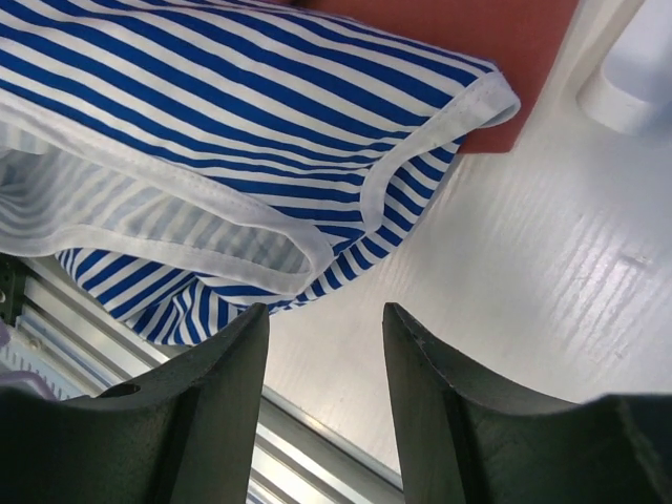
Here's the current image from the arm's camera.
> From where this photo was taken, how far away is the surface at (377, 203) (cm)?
About 18.1 cm from the camera.
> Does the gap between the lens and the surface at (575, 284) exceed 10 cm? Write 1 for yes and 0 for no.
1
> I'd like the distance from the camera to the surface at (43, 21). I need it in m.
I'd say 0.145 m.
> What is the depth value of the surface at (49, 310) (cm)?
About 35.8 cm.
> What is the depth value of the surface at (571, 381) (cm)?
I'd estimate 20.4 cm.
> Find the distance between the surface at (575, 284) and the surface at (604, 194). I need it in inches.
Around 1.7 in.
